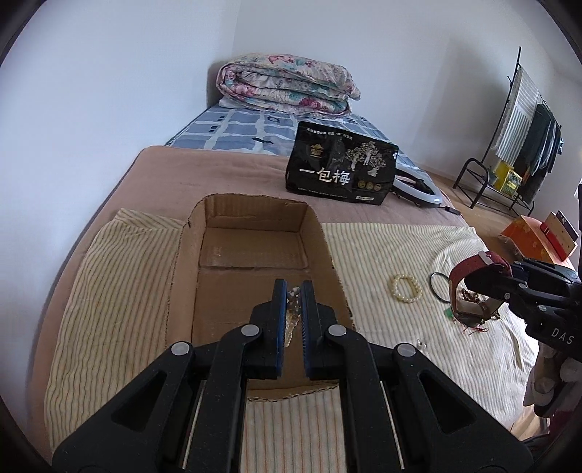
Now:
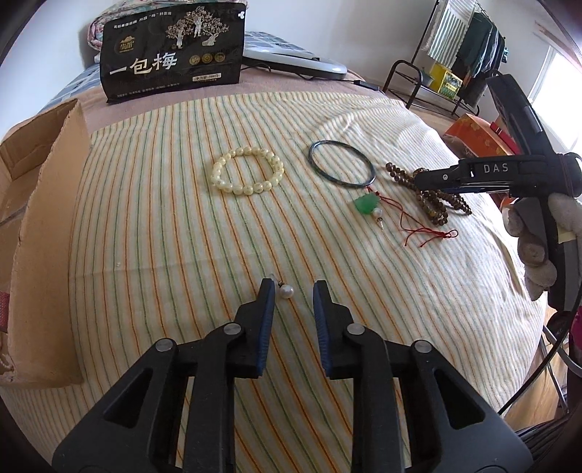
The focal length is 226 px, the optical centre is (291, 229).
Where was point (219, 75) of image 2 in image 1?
[372, 198]
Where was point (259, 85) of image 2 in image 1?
[394, 212]
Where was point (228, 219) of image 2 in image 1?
[402, 314]
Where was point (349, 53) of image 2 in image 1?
[431, 146]
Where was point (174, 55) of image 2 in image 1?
[348, 175]
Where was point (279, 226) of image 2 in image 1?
[420, 319]
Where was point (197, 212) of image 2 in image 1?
[390, 308]
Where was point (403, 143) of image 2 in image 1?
hidden
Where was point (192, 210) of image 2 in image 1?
[388, 306]
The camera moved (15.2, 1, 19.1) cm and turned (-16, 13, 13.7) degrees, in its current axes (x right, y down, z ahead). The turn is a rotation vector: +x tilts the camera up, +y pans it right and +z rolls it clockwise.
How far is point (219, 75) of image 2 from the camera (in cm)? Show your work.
Same point in image 1: (372, 198)
Lens distortion: too large to triangulate
Depth by eye ≈ 28.1 cm
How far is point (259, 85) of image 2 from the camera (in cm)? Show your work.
Same point in image 1: (394, 212)
Lens distortion: too large to triangulate
Depth by eye ≈ 31.1 cm
